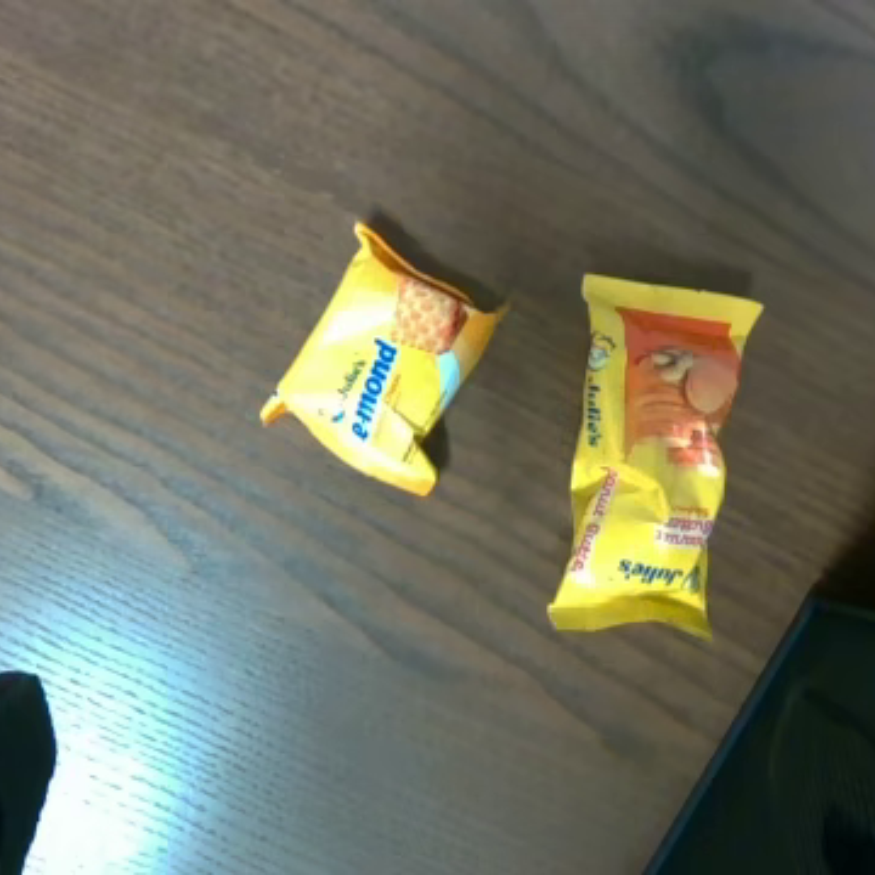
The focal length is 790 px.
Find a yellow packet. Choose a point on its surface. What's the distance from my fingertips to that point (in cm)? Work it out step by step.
Where the fingertips would meet: pixel (399, 718), depth ≈ 9.5 cm
Yellow packet: pixel (669, 331), depth ≈ 26.6 cm
Forward = object depth - fingertip depth = 26.6 - 9.5 = 17.1 cm
Right of the fingertips ≈ 8.9 cm
Down from the fingertips ≈ -7.0 cm
Distance = √(forward² + right² + down²) = √(17.1² + 8.9² + (-7.0)²) = 20.5 cm
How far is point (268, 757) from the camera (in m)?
0.277
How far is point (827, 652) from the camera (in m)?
0.271
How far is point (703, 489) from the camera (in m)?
0.262
